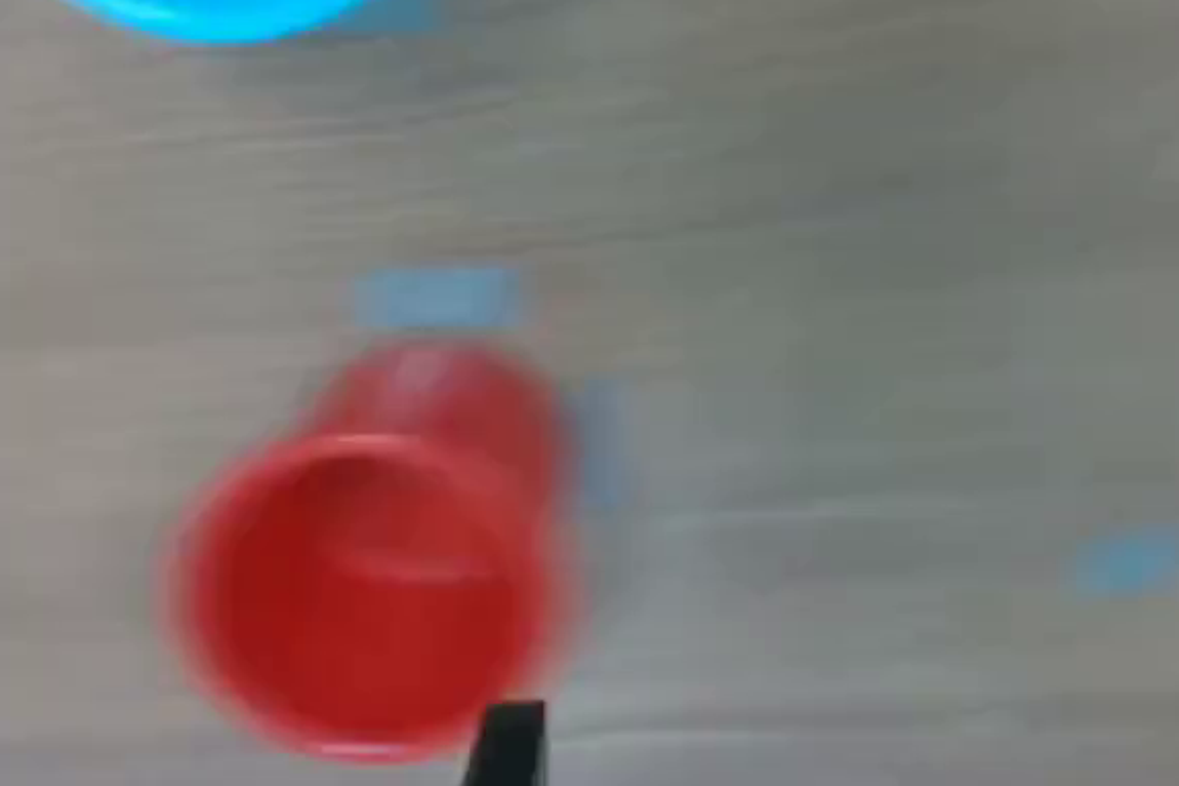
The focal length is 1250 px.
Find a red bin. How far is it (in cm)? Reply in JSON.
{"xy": [370, 579], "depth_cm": 37.1}
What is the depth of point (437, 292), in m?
0.348
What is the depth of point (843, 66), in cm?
31.9
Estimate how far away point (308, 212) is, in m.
0.340
